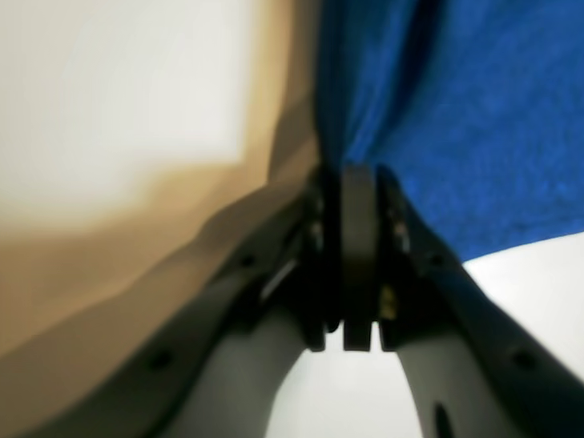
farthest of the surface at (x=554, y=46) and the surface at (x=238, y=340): surface at (x=554, y=46)
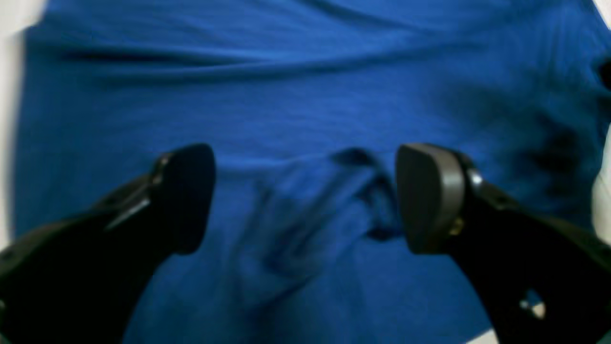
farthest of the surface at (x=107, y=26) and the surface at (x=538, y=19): surface at (x=538, y=19)
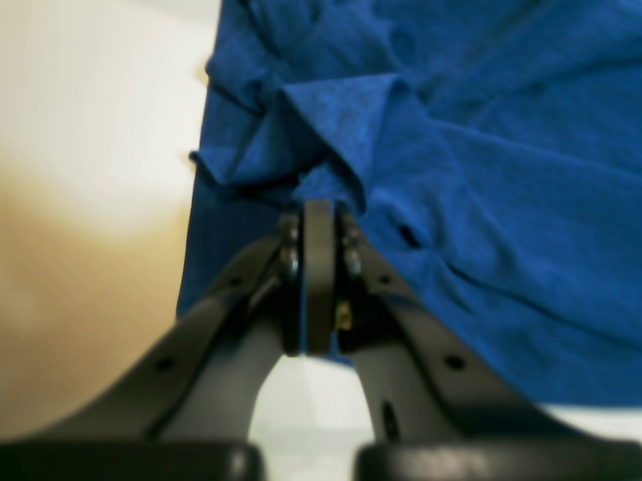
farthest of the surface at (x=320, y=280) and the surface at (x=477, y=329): surface at (x=477, y=329)
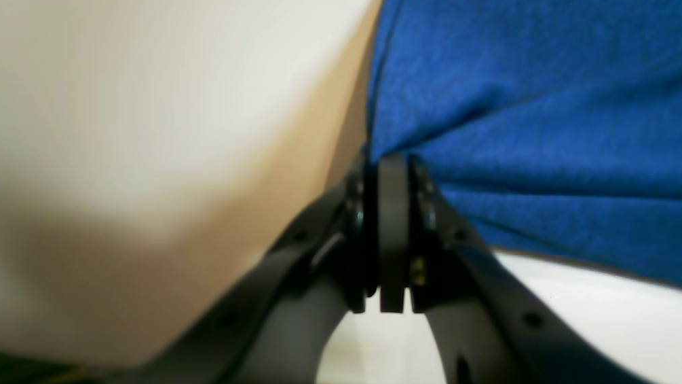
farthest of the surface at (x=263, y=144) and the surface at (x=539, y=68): surface at (x=263, y=144)
